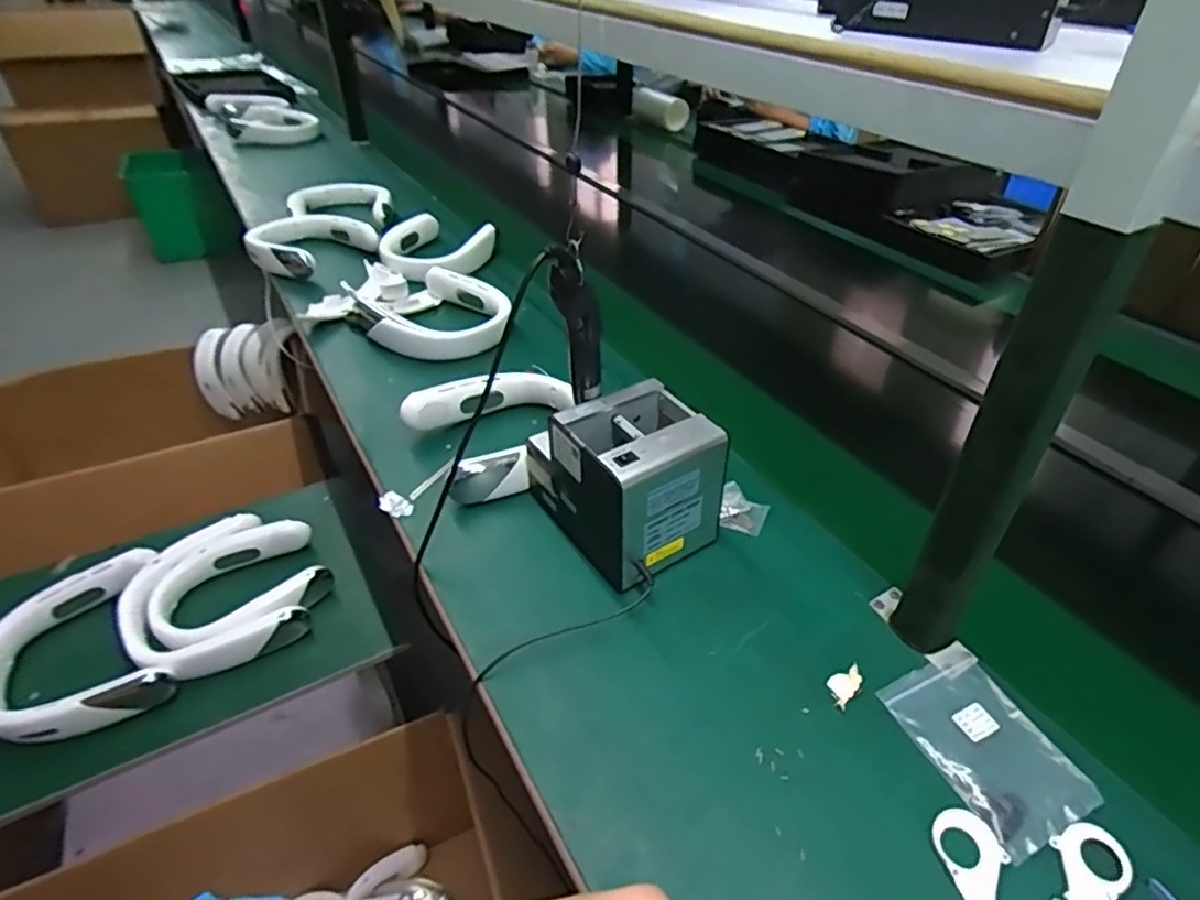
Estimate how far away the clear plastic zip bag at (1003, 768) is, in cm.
53.5
